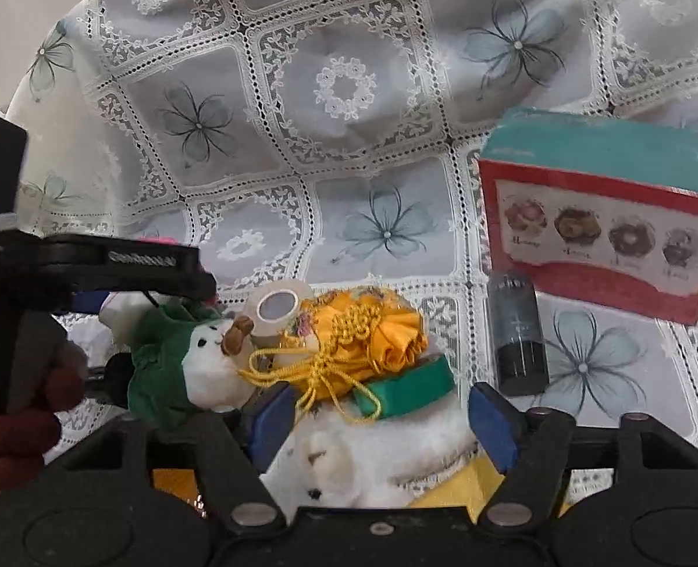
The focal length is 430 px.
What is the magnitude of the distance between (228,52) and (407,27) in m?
0.129

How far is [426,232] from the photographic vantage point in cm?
32.1

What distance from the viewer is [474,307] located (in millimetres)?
257

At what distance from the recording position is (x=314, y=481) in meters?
0.160

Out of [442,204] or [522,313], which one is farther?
[442,204]

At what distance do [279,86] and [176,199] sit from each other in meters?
0.161

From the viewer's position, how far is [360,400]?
188 mm

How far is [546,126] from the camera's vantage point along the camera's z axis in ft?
0.692

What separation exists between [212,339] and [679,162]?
0.839ft

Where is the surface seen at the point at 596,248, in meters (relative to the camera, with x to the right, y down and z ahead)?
(0.129, -0.019, 0.202)

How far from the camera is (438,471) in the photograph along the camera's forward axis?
0.171 m

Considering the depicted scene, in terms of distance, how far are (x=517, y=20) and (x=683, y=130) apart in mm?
129

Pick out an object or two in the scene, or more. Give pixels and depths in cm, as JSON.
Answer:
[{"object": "white plush toy", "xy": [368, 454], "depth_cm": 17.5}]

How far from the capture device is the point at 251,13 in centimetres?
26.2

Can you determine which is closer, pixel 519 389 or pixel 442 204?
pixel 519 389

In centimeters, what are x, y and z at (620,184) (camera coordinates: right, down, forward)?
(12.5, -4.7, 17.0)

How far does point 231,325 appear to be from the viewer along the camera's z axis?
0.224 metres

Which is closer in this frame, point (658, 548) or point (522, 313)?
point (658, 548)
